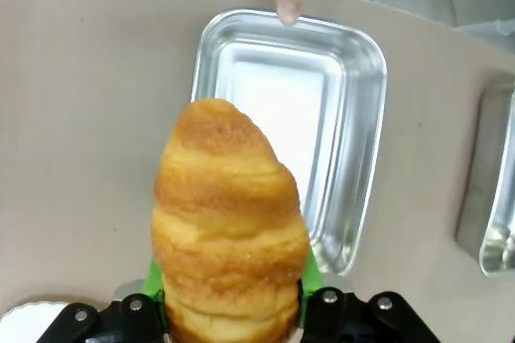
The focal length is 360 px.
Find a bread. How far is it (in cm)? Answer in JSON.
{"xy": [230, 239], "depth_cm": 10.4}
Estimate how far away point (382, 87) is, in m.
0.22
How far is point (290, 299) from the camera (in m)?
0.11
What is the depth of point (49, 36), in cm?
26.3
